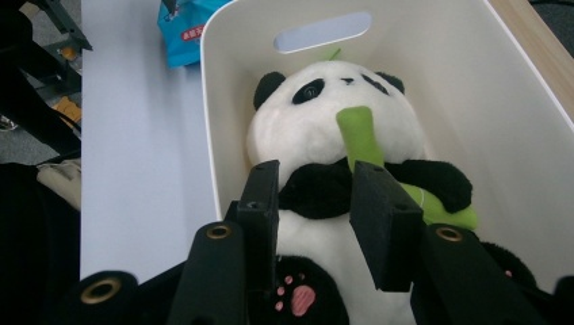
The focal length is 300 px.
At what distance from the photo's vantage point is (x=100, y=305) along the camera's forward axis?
5.2 centimetres

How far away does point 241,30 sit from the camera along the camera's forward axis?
22.0 centimetres

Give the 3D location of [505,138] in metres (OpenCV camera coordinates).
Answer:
(0.142, -0.015, 0.190)

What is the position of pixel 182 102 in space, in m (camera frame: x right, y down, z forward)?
(-0.128, -0.074, 0.360)

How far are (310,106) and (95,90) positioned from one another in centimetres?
32.8

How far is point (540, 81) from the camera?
0.512 feet

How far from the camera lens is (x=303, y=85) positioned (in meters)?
0.216

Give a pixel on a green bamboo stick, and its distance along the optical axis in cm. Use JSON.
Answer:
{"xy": [359, 136], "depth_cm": 14.9}

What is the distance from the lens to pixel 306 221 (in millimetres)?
180

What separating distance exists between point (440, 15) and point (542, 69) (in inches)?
9.02

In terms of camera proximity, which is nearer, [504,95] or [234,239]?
[234,239]

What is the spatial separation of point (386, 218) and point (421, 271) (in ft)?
0.047

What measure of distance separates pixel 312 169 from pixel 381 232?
0.105 metres

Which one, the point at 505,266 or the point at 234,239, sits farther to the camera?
the point at 505,266

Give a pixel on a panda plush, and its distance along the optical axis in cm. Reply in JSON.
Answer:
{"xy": [325, 127], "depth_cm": 18.9}

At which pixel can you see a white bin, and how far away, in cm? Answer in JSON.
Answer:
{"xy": [474, 87], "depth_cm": 20.7}

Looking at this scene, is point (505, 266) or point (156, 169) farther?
point (156, 169)

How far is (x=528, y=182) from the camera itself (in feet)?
0.591

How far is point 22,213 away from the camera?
0.380 meters

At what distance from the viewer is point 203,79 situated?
0.180 metres
